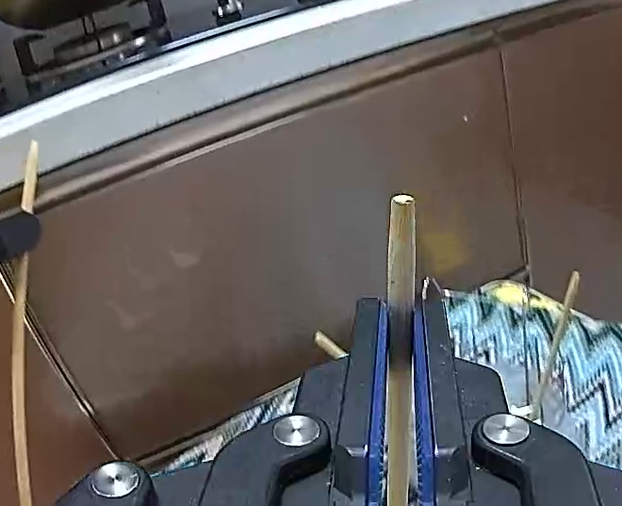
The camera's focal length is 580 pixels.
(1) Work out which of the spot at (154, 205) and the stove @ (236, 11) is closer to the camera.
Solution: spot at (154, 205)
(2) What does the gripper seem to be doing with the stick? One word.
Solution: Holding
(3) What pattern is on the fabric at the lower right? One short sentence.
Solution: The fabric has a zigzag pattern.
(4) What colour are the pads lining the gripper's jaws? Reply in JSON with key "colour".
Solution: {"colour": "blue"}
